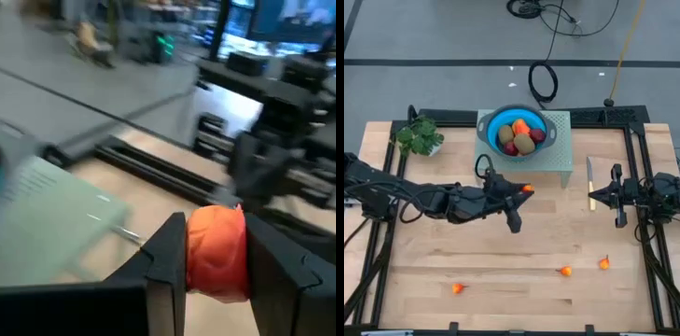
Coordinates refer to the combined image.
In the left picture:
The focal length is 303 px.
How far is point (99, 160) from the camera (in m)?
0.672
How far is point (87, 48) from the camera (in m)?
3.892
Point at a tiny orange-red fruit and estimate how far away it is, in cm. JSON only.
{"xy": [217, 251], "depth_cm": 8.7}
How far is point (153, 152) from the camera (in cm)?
73.4
